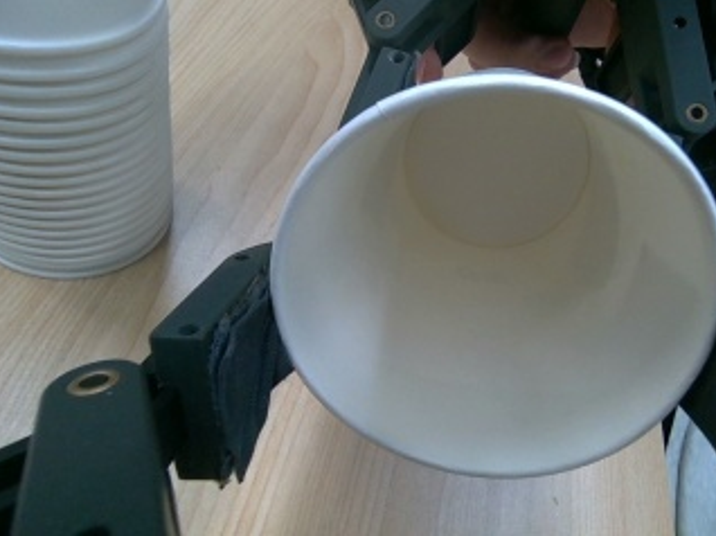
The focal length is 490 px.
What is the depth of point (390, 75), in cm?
10.5
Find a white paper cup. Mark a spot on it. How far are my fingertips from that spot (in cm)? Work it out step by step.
Where the fingertips would meet: pixel (457, 274), depth ≈ 11.2 cm
White paper cup: pixel (503, 264), depth ≈ 14.3 cm
Ahead = object depth − fingertip depth = 14.3 − 11.2 = 3.1 cm
Right of the fingertips ≈ 1.6 cm
Down from the fingertips ≈ -0.2 cm
Total distance = √(ahead² + right² + down²) = √(3.1² + 1.6² + (-0.2)²) = 3.5 cm
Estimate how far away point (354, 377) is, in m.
0.091
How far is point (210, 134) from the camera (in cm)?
25.3
